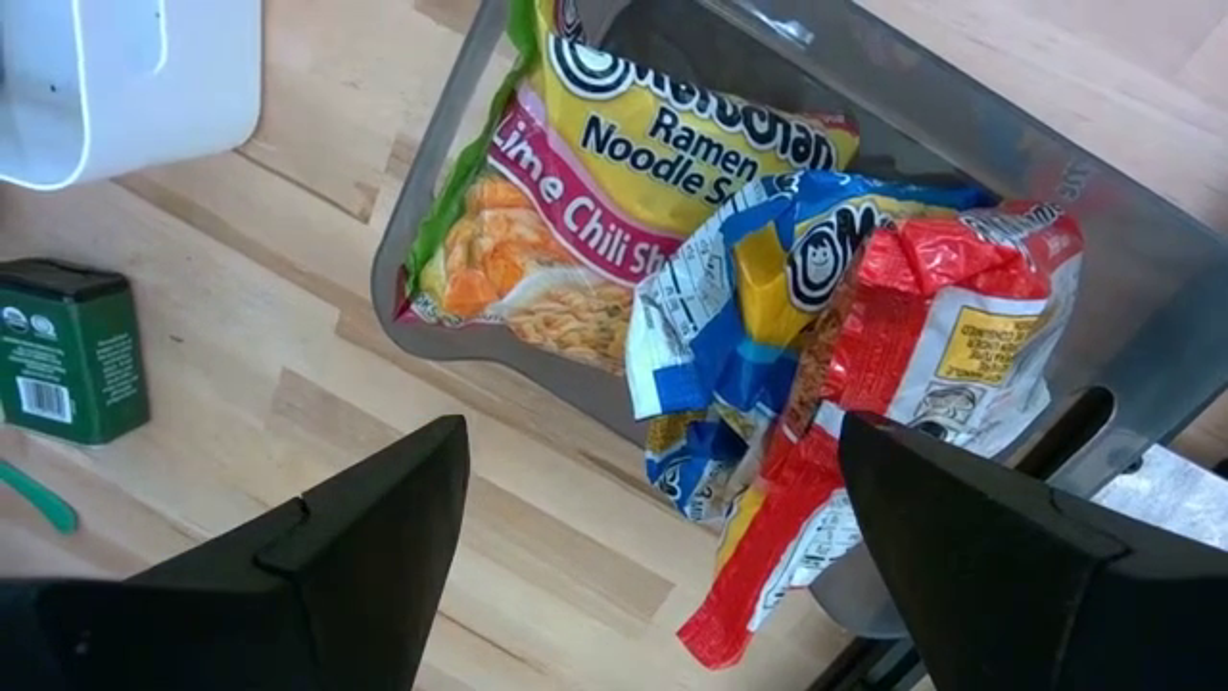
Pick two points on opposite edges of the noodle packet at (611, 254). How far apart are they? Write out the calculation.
True size ≈ 8.6 cm
Endpoints: (570, 358), (680, 82)
Size in pixels = √((680 − 570)² + (358 − 82)²) = 297 px
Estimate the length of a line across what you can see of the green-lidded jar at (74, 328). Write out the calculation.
True size ≈ 8.5 cm
Endpoints: (74, 265), (74, 440)
Size in pixels = 440 − 265 = 175 px
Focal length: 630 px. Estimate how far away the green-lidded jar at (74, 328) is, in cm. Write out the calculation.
Depth = focal length × true size / size in pixels = 630 × 8.5 / 175 = 30.6 cm
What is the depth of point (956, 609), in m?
0.084
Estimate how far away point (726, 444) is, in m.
0.170
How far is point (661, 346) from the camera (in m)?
0.165
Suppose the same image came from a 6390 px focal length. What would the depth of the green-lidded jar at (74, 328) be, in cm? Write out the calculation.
Depth = focal length × true size / size in pixels = 6390 × 8.5 / 175 = 310.4 cm
